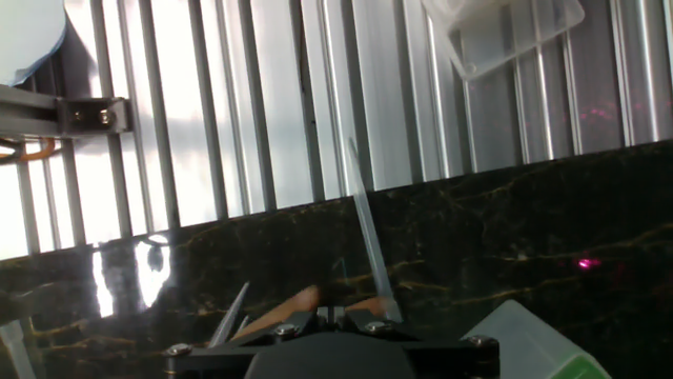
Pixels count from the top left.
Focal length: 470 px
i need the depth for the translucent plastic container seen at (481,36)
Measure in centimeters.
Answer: around 36.6 cm
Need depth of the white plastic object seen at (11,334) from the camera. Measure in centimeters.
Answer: around 39.4 cm
